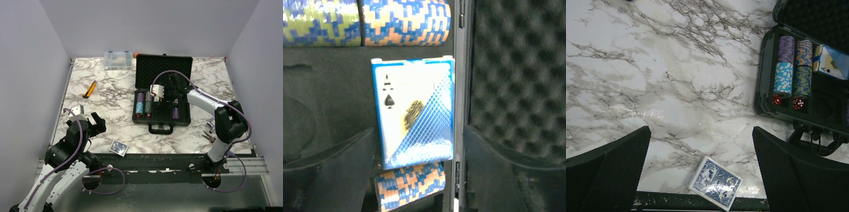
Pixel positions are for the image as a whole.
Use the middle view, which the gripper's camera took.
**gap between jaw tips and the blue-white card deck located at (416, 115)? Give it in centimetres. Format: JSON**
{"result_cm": 1.3}

